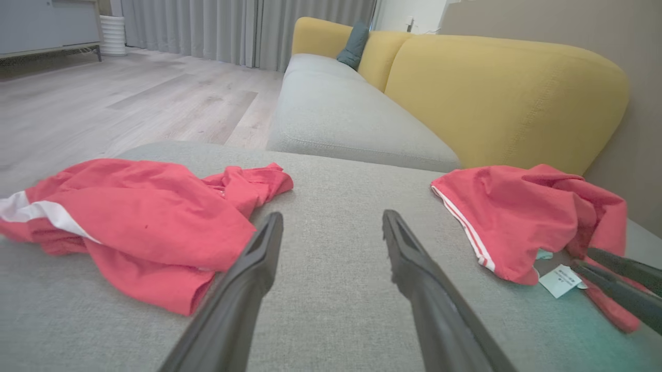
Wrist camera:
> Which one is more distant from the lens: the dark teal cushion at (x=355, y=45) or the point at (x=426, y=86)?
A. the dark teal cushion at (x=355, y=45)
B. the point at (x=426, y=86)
A
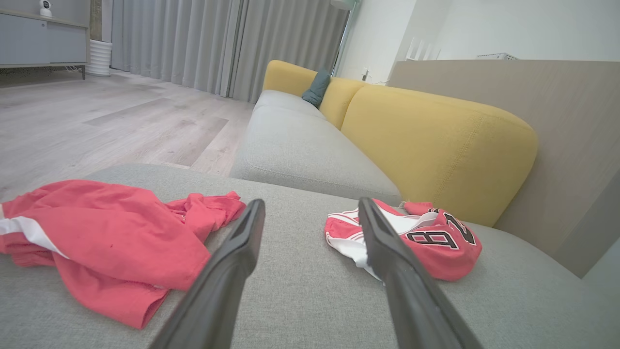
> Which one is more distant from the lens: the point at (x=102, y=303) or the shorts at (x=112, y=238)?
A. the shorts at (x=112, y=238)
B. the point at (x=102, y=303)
A
